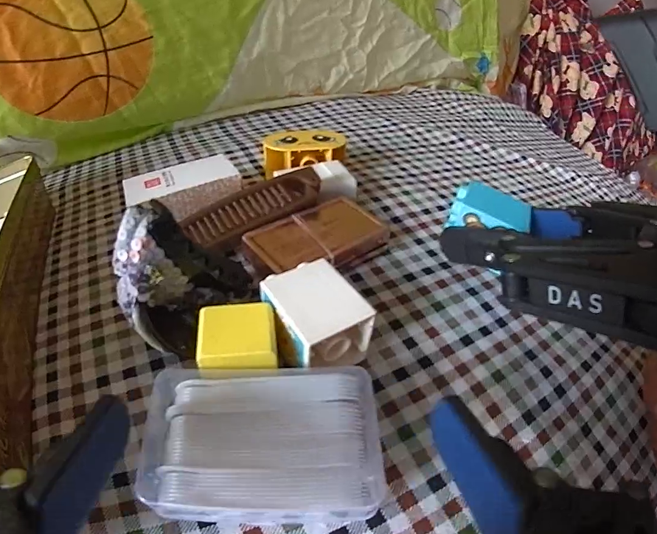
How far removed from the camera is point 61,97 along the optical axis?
23.3cm

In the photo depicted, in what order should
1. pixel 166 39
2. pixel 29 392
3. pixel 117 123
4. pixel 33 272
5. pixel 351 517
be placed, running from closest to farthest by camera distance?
pixel 351 517
pixel 29 392
pixel 33 272
pixel 166 39
pixel 117 123

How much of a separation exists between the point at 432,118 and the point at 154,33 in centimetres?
31.5

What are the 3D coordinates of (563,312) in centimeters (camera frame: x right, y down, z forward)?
(7.8, 1.3, 10.5)

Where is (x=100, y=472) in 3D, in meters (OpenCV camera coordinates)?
(-0.056, 0.051, 0.069)

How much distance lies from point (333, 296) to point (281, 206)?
82 millimetres

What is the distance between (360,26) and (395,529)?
0.47 metres

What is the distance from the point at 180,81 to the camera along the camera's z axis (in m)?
0.30

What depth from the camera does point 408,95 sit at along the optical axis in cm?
47.2

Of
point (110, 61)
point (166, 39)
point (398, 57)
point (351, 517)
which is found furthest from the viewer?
point (398, 57)

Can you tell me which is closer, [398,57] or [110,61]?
[110,61]

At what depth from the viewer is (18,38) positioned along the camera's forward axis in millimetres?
177

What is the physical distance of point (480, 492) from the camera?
7.3 centimetres

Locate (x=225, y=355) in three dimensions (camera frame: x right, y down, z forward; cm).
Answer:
(-3.6, 3.2, 12.7)

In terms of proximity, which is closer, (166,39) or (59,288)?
(59,288)

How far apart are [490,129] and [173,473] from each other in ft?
1.57

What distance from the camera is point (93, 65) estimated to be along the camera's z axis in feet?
0.78

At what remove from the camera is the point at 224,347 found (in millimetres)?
129

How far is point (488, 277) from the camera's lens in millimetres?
212

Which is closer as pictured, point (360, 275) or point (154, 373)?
point (154, 373)

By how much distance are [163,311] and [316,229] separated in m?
0.10

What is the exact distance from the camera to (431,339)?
174 millimetres

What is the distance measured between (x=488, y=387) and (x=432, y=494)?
5.7cm
